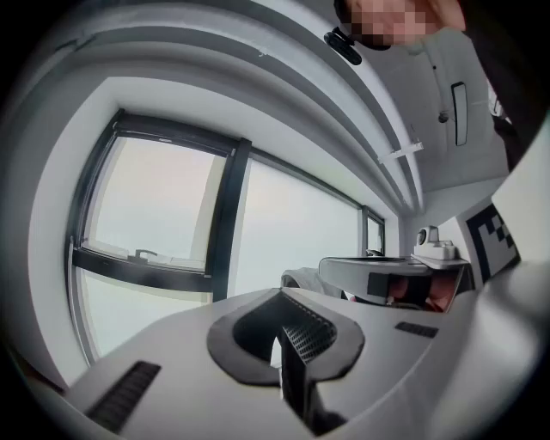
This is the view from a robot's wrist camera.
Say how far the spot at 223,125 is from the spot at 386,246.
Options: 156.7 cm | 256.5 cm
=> 256.5 cm
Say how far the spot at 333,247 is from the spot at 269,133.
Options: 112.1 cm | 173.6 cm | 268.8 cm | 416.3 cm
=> 112.1 cm
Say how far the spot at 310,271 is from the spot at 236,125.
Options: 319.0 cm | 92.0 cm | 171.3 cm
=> 92.0 cm
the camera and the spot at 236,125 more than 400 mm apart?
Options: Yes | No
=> Yes
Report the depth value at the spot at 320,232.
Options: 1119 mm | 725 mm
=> 1119 mm
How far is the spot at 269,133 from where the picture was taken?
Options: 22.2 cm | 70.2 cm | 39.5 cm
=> 70.2 cm
